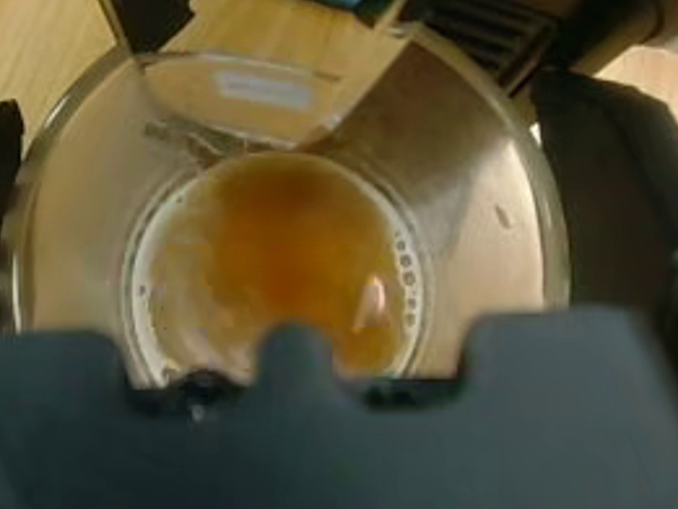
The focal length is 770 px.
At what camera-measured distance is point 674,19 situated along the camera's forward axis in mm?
93

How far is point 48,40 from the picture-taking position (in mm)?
206

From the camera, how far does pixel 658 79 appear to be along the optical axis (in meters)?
0.226

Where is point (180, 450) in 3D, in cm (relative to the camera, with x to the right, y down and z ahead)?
(-1.0, 1.3, 5.0)

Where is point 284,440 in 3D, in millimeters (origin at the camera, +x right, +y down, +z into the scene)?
(-4, 12, 51)

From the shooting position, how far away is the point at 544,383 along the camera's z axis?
5.5cm

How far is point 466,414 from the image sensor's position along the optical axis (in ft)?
0.174

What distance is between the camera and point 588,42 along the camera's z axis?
0.102 metres

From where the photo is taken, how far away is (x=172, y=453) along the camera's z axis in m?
0.050

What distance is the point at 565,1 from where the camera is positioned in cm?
9.5

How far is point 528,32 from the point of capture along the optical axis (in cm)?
10.4

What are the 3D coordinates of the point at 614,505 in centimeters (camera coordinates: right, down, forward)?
(1.6, 1.5, 4.9)
